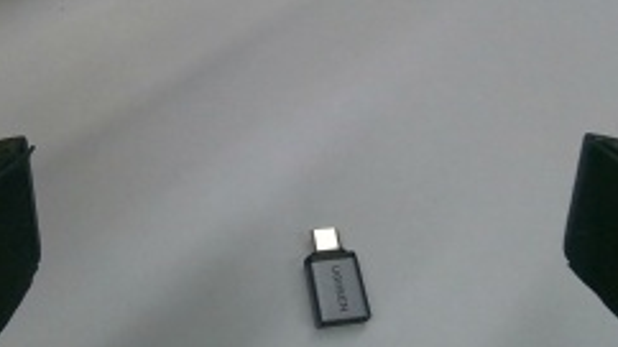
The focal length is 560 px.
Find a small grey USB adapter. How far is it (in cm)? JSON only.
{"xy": [335, 276], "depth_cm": 15.0}
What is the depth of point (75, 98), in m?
0.181
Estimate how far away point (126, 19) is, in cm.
20.4
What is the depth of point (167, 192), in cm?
16.4
